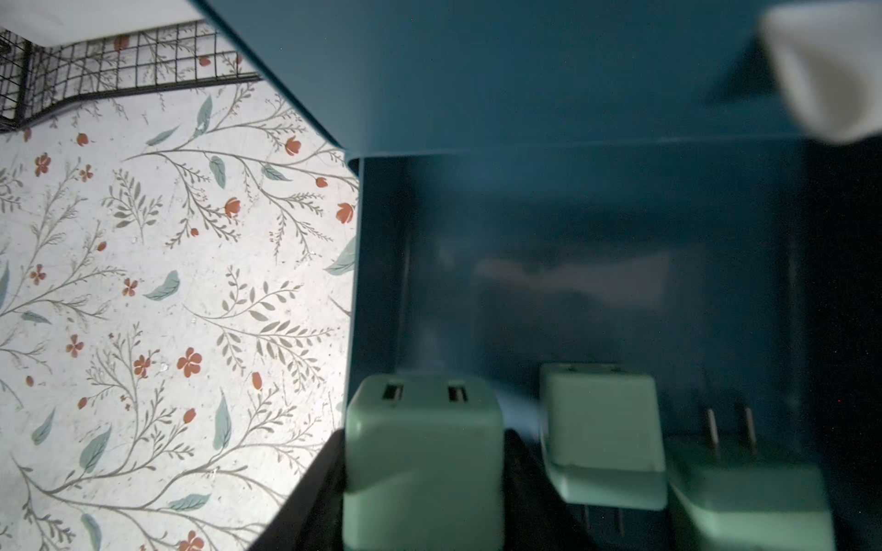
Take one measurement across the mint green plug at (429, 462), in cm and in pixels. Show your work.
True size ≈ 3.6 cm
Edge pixels: (345, 462), (503, 462)
Apparent size = 503 − 345 = 158 px
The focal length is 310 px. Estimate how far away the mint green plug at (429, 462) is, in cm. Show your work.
Depth = focal length × true size / apparent size = 310 × 3.6 / 158 = 7.1 cm
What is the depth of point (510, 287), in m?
0.154
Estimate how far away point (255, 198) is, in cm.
19.4
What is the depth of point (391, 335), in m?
0.151
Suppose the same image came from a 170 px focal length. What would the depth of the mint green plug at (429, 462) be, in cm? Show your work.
Depth = focal length × true size / apparent size = 170 × 3.6 / 158 = 3.9 cm
